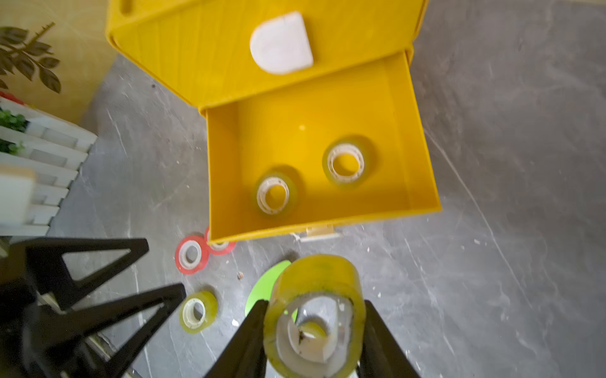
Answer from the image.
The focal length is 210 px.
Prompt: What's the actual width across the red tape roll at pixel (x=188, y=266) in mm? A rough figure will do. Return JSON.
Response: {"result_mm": 53}

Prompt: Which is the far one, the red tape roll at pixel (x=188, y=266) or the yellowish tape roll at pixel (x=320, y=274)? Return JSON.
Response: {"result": "red tape roll"}

